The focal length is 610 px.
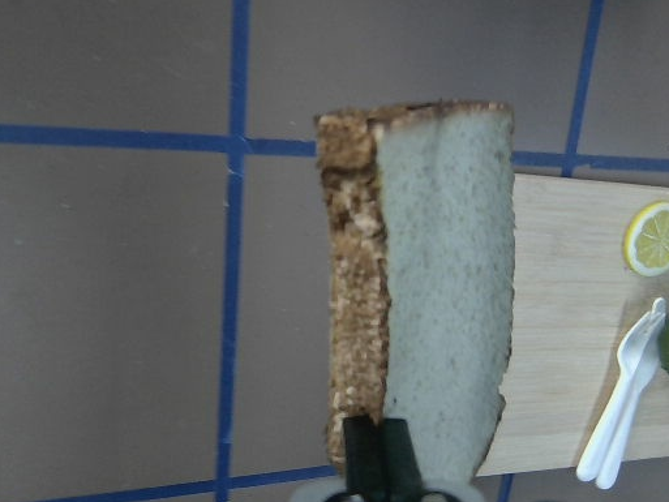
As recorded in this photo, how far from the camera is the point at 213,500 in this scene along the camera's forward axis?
1.410 ft

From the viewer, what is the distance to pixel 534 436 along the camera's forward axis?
48.7 centimetres

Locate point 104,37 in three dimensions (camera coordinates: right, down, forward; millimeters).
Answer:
(-121, -113, 315)

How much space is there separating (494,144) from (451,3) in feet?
0.794

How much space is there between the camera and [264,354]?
0.405m

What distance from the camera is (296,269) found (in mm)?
393

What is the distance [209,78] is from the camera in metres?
0.338

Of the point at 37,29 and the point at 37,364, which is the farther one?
the point at 37,364

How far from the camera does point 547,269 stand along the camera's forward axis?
0.438 metres

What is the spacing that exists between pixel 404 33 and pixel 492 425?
25.6cm

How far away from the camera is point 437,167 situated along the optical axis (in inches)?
5.89

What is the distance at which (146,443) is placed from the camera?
400 millimetres

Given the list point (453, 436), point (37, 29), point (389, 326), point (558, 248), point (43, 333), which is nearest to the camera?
point (389, 326)

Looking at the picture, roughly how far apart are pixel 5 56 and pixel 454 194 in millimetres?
262

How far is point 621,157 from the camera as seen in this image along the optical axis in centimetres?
44.1

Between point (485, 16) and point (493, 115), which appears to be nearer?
point (493, 115)

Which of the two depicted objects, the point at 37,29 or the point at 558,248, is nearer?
the point at 37,29

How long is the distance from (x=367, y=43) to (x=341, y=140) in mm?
241

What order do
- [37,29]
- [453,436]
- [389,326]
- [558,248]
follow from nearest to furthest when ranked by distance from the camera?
[389,326]
[453,436]
[37,29]
[558,248]

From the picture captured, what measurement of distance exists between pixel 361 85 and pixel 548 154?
147mm

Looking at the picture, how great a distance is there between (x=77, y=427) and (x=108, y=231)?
0.426 feet

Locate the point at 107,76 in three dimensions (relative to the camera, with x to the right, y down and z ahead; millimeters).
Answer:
(-122, -94, 322)

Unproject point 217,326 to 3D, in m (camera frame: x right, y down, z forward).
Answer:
(-0.075, 0.048, 0.389)
